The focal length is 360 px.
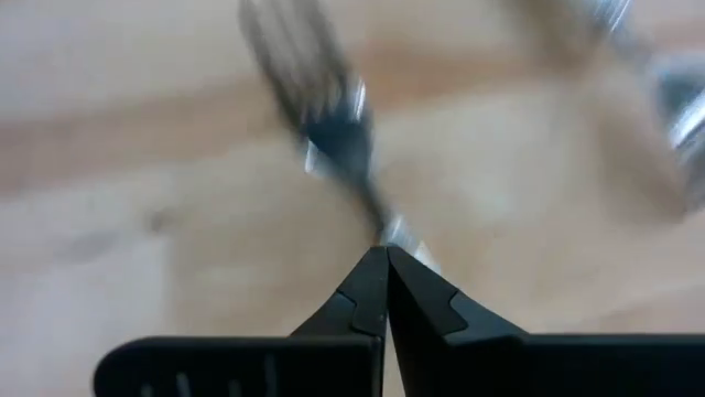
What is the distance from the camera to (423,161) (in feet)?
0.38

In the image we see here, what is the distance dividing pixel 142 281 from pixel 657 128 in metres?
0.18

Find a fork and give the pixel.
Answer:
(329,121)

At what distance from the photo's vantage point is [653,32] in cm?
11.9

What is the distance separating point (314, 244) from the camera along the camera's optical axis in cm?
11.5

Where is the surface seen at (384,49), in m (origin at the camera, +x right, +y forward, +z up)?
(0.009, 0.109, 0.047)

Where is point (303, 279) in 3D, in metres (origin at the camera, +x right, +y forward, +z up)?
(-0.017, 0.115, -0.025)

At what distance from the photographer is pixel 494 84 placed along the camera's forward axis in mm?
113

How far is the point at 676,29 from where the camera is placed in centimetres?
12.0

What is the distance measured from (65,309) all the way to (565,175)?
0.545ft

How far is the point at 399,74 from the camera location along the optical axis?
0.11 metres

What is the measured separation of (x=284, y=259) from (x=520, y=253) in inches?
3.17

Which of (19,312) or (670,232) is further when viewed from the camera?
(670,232)

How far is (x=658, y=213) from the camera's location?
0.13 m

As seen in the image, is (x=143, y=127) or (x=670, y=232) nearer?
(x=143, y=127)

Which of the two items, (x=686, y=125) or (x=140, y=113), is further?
(x=686, y=125)

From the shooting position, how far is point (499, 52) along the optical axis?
112 millimetres

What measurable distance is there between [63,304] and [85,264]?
1.4 cm
